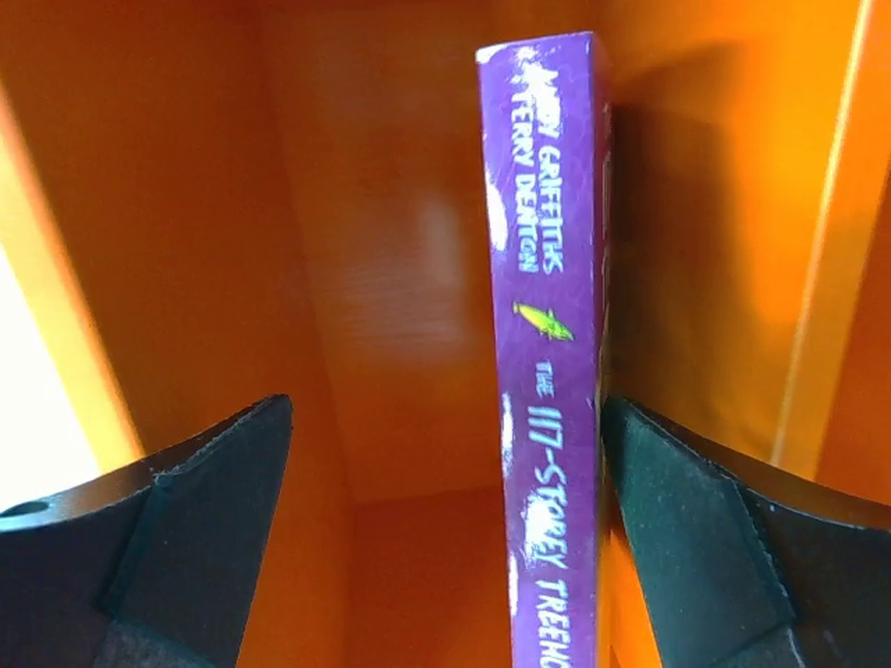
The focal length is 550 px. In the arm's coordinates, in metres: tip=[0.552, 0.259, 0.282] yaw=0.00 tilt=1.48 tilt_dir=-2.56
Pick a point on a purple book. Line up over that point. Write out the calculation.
Purple book: at (546, 110)
Spot straight below the gripper: (697, 379)
Gap right in the picture ≈ -0.058 m
Gap up in the picture ≈ 0.045 m
Picture right, in the arm's axes = (cos(yaw), sin(yaw)) = (cos(0.00), sin(0.00)) = (1.000, 0.000)
Picture up, in the arm's axes = (-sin(yaw), cos(yaw)) = (0.000, 1.000)
Move = gap right × picture right + gap up × picture up = -0.058 × (1.000, 0.000) + 0.045 × (0.000, 1.000) = (-0.058, 0.045) m
Goal = tip + move = (0.552, 0.259) + (-0.058, 0.045) = (0.494, 0.304) m
Distance to move = √((-0.058)² + 0.045²) = 0.073 m
Already lined up (within 0.02 m)? 0.073 ≥ 0.02, so no
